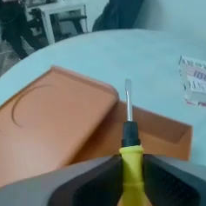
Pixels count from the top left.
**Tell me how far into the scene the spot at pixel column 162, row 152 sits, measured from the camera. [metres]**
About 0.213 meters

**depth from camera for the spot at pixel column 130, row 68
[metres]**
About 0.390 meters

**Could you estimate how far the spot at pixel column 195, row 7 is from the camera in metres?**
About 0.480 meters

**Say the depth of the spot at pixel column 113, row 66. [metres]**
About 0.400 meters

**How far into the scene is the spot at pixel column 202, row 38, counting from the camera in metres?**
About 0.530 meters

